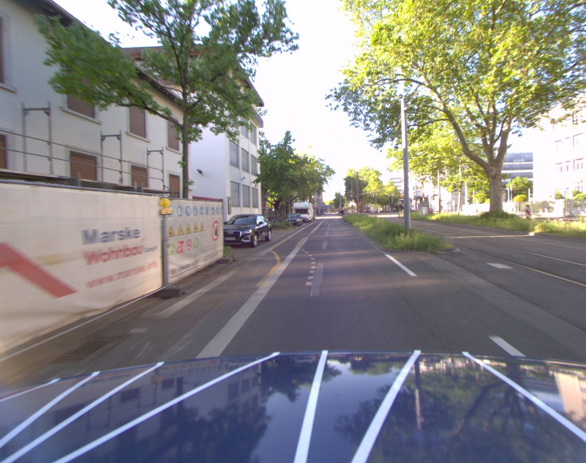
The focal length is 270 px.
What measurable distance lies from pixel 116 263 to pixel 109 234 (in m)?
0.47

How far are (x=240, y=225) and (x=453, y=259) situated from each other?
10.3m

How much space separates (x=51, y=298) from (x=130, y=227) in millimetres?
1494

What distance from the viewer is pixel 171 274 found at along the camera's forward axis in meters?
6.12

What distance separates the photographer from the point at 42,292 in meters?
3.56

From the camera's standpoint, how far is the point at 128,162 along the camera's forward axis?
12.9 m

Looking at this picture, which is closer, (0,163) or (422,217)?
(0,163)

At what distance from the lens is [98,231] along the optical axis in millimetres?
4252

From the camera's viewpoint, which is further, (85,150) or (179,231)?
(85,150)

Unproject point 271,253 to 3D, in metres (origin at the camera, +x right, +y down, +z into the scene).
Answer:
(-0.80, 0.89, 11.59)

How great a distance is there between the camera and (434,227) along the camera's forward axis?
21148 mm

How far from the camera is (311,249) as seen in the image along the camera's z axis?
39.4 ft

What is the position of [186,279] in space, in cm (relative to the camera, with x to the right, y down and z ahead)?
(-239, 108, 674)

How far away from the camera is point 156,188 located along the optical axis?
14777 mm

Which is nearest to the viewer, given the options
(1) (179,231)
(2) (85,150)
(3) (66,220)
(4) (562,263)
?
(3) (66,220)

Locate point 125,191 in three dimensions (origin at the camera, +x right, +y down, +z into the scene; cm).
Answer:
(-610, -152, 1093)

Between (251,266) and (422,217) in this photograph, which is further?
(422,217)

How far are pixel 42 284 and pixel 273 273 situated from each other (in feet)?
16.1

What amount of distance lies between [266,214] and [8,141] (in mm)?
29760

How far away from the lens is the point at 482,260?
7.88 m

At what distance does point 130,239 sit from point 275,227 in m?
19.3

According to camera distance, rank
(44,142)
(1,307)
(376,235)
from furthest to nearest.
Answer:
(376,235), (44,142), (1,307)

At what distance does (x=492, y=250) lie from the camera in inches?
373
